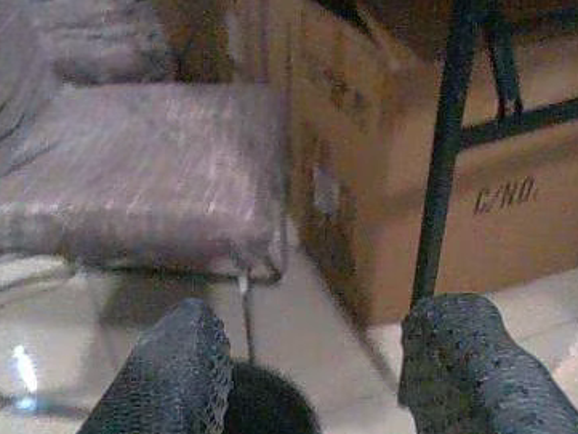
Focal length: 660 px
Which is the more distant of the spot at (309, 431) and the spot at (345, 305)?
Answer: The spot at (345, 305) is deeper.
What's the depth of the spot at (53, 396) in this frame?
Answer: It's about 1072 mm away.
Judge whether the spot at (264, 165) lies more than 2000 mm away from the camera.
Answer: nope
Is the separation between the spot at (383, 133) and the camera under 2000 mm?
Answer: yep
